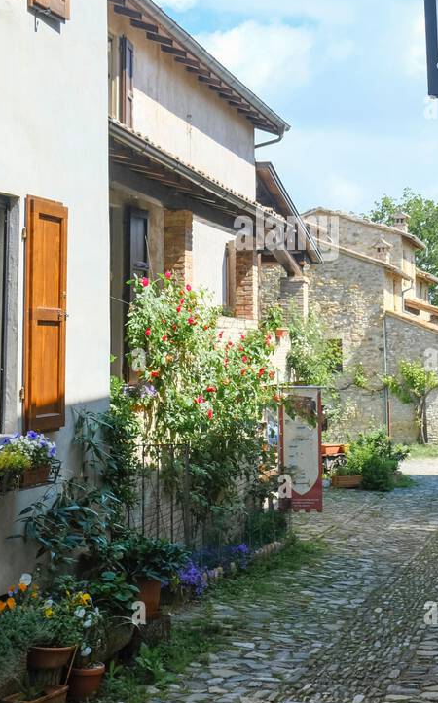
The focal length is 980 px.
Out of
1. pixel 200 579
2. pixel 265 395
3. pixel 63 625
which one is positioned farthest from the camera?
pixel 265 395

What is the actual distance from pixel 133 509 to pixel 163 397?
1.22 meters

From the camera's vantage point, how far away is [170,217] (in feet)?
38.9

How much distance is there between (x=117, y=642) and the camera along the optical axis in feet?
22.4

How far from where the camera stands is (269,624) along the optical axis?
339 inches

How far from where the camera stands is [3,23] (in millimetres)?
6440

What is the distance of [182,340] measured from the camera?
9.94 meters

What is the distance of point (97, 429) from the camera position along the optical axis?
24.8 feet

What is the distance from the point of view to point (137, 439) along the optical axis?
31.3 feet

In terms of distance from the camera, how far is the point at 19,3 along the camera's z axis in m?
6.66

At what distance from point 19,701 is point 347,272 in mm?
22258

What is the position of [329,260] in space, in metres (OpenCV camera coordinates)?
(3.08, -2.55, 27.02)

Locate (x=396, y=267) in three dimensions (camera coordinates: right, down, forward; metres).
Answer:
(5.09, -2.40, 27.69)

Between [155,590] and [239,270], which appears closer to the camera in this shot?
[155,590]

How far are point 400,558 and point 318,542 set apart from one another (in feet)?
5.16

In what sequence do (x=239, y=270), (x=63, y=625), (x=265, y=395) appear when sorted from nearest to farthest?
(x=63, y=625), (x=265, y=395), (x=239, y=270)

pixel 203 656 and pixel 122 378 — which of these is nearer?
pixel 203 656

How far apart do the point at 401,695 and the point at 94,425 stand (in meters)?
2.91

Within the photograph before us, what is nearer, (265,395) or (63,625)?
(63,625)

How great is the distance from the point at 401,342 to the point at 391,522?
1207 cm

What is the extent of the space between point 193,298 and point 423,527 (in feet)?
20.8

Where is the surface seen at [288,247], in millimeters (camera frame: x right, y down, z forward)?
(1337, -2004, 18668)

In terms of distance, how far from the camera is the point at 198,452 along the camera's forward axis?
10.6 meters
